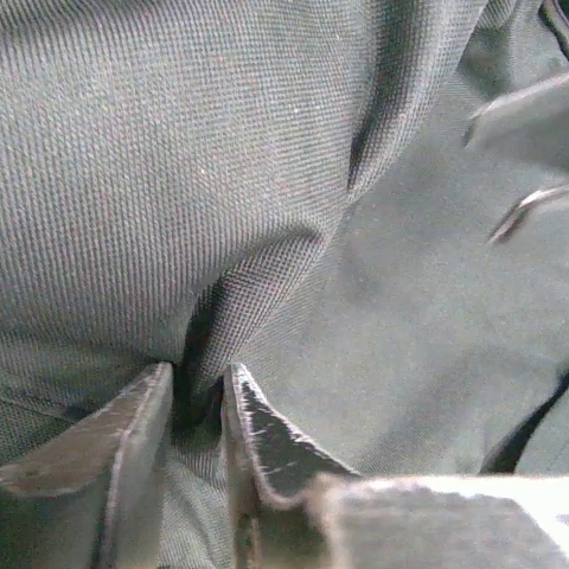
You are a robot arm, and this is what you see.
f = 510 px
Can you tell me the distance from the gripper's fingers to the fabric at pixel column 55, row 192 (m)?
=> 0.072 m.
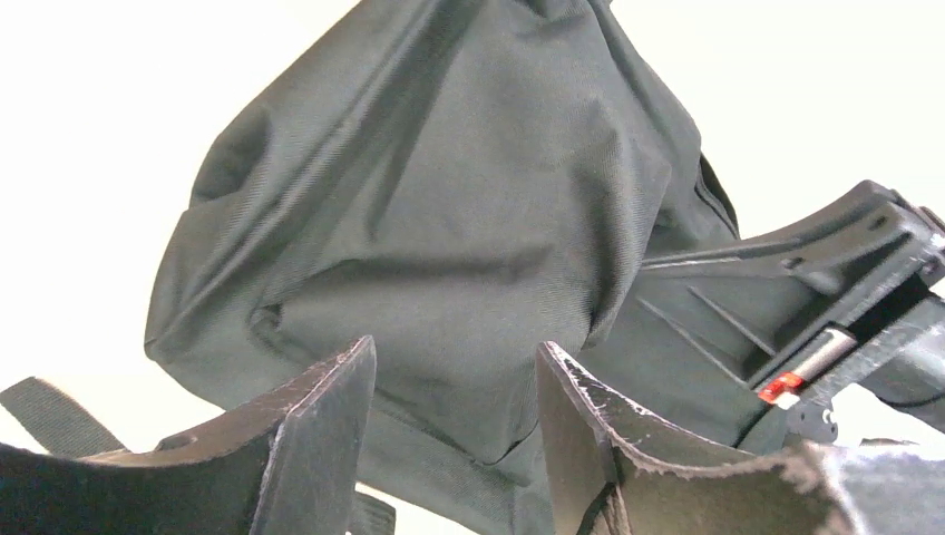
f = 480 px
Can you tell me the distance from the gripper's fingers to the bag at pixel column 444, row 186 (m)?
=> 0.108 m.
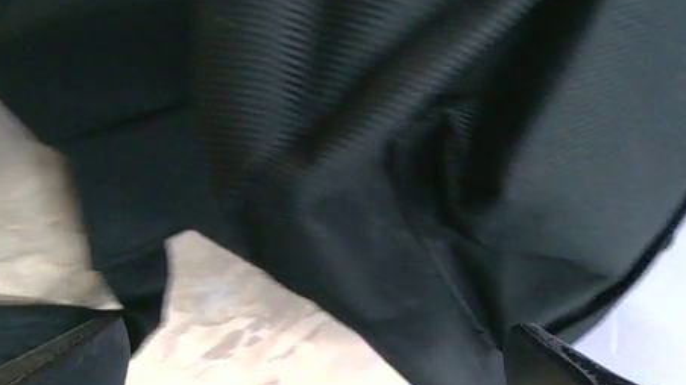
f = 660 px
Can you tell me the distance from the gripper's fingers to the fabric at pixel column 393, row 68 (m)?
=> 0.067 m.
